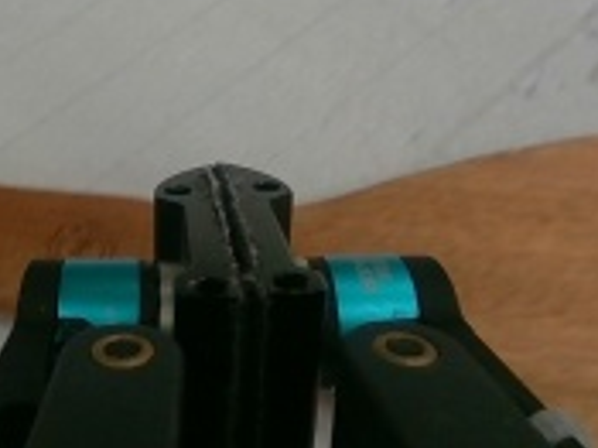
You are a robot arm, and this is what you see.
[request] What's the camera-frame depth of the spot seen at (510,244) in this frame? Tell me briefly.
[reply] That's 14.0 cm.
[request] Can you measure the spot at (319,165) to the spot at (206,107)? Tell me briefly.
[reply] Around 2.6 cm.
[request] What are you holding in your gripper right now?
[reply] You don't appear to be holding anything, as your gripper's fingers are closed against each other.
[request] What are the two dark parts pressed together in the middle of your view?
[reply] Your gripper's fingers
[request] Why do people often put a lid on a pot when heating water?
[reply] A lid keeps the heat in, so the water boils sooner.
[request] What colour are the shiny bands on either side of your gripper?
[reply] The shiny bands are turquoise blue.
